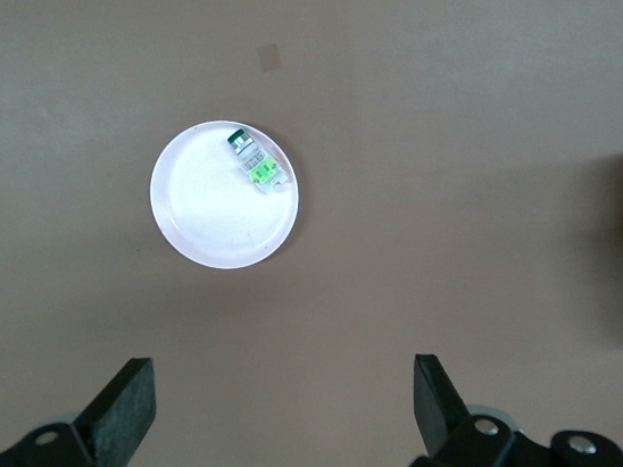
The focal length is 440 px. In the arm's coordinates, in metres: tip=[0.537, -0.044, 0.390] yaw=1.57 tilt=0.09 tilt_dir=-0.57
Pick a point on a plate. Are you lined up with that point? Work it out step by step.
Plate: at (214, 216)
Where the gripper would land: (322, 197)
Offset right in the picture ~ -0.139 m
Offset up in the picture ~ -0.022 m
Picture right, in the arm's axes = (cos(yaw), sin(yaw)) = (cos(1.57), sin(1.57)) = (0.001, 1.000)
Picture up, in the arm's axes = (-sin(yaw), cos(yaw)) = (-1.000, 0.001)
Move = offset right * picture right + offset up * picture up = -0.139 * (0.001, 1.000) + (-0.022) * (-1.000, 0.001) = (0.022, -0.139) m
Target = tip + move = (0.537, -0.044) + (0.022, -0.139) = (0.559, -0.183) m
Length of the move = sqrt(0.022**2 + (-0.139)**2) = 0.141 m
Lined up (within 0.02 m)? 0.141 >= 0.02, so no
